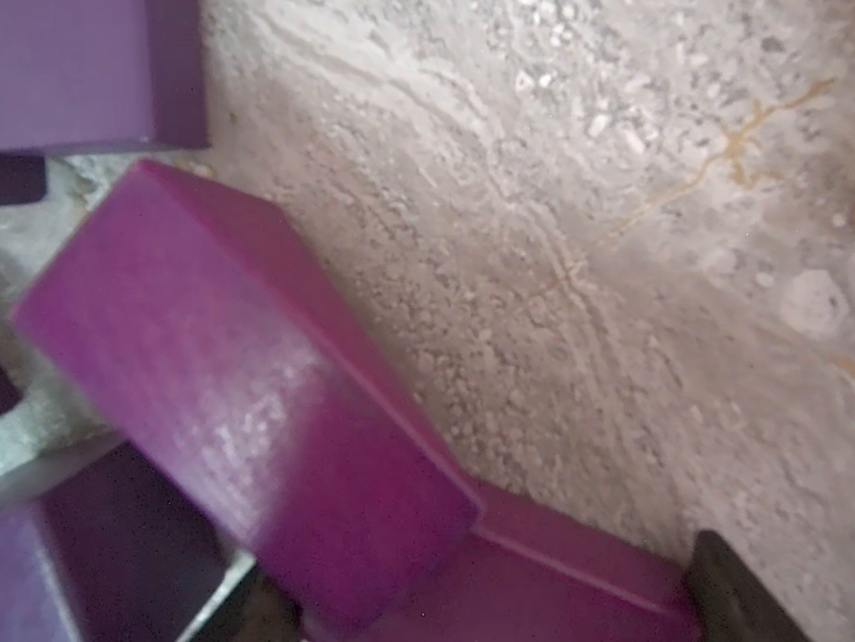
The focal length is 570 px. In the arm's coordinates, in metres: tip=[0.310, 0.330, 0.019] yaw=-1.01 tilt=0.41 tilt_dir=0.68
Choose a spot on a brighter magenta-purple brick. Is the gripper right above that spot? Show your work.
Brighter magenta-purple brick: pixel (239, 396)
Where the gripper would land: (490, 568)
Offset right in the image ≈ -0.031 m
Offset up in the image ≈ 0.034 m
Image right, in the arm's axes = (cos(yaw), sin(yaw)) = (cos(-1.01), sin(-1.01)) = (0.532, -0.847)
Image up, in the arm's axes = (-sin(yaw), cos(yaw)) = (0.847, 0.532)
Move = offset right * image right + offset up * image up = -0.031 * (0.532, -0.847) + 0.034 * (0.847, 0.532) = (0.012, 0.044) m
New position = tip + move = (0.310, 0.330) + (0.012, 0.044) = (0.322, 0.374) m
Length of the move = sqrt(0.012^2 + 0.044^2) = 0.046 m
Lined up (within 0.02 m)? 0.046 >= 0.02, so no
